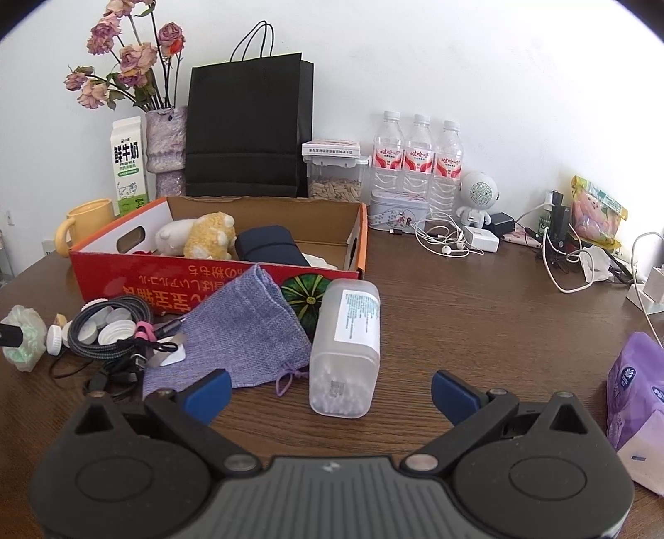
Q1. If someone looks at a mirrored copy of this photo, which side, right or left, should they search for the plush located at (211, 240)?
A1. right

Q2. Which vertical rule-of-thirds line is the plush nearer to: left or right?
A2. left

